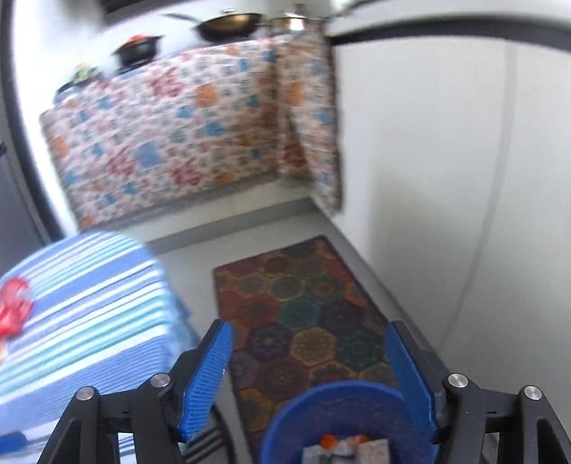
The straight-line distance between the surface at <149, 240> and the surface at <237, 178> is 474 millimetres.
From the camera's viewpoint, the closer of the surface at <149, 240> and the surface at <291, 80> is the surface at <291, 80>.
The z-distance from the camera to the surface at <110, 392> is 191 millimetres.
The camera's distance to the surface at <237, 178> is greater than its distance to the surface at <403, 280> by 448 millimetres.
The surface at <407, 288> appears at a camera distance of 615 millimetres.
